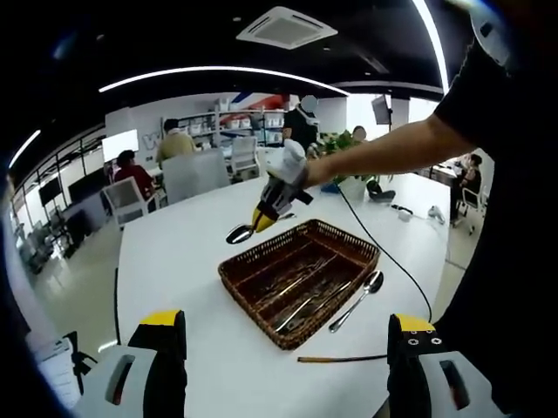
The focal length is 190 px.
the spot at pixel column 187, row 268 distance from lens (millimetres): 454
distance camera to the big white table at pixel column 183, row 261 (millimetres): 478
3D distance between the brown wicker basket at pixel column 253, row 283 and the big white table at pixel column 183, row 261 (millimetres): 252
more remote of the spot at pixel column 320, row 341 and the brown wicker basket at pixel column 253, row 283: brown wicker basket at pixel column 253, row 283
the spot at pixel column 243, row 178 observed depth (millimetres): 2894
